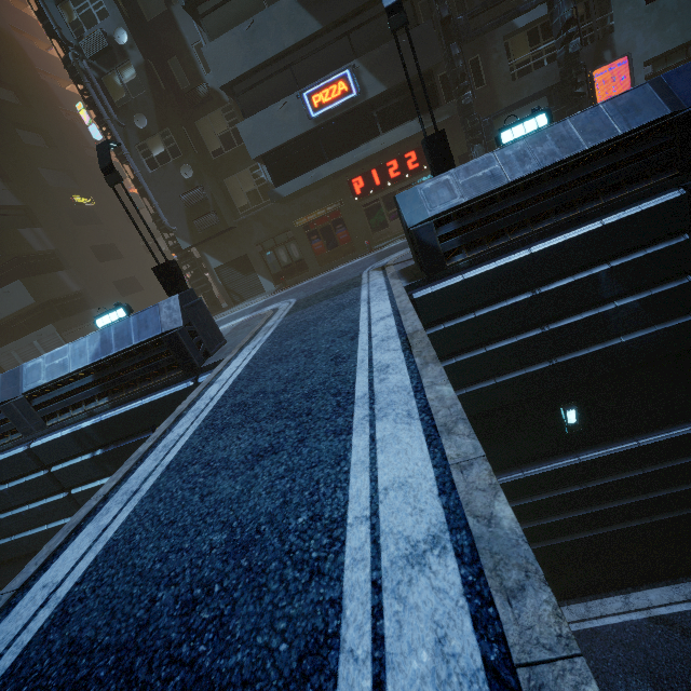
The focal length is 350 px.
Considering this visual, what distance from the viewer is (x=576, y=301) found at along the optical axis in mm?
7875

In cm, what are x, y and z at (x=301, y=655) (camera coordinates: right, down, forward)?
(-24, 167, 186)

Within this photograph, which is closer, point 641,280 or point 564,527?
point 641,280

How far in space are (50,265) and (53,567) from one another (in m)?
27.3

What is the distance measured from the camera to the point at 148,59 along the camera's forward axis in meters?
16.6

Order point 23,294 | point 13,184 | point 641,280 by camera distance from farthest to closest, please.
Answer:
1. point 13,184
2. point 23,294
3. point 641,280

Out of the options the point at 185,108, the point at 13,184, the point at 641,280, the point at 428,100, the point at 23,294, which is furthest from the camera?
the point at 13,184

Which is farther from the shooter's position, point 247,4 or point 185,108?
point 185,108

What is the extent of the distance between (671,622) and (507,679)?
46.6 ft

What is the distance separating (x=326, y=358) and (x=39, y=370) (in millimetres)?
9800

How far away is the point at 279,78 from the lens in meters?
15.0

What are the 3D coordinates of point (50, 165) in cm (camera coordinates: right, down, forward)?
(-2217, -1350, 2594)

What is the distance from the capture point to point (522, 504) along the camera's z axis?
1006 cm

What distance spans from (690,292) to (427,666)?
9.83 meters

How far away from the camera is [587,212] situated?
25.2ft

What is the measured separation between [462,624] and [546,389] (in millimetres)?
8297

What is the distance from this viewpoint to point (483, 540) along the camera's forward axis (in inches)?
79.0

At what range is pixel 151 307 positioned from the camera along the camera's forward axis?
9617 mm

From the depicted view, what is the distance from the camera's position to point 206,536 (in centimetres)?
306

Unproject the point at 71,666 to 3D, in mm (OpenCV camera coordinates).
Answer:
(-1902, 2232, 2400)

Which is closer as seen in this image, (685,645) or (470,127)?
(685,645)

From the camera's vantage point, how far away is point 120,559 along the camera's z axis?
10.7 ft

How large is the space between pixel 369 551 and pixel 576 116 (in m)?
9.50
